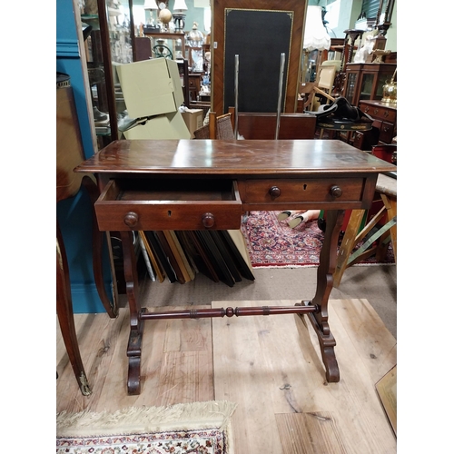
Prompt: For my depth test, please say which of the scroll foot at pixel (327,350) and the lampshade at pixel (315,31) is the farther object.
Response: lampshade

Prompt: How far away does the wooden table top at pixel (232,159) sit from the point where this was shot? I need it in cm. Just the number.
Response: 120.2

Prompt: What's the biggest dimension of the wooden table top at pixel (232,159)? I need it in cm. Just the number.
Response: 83.1

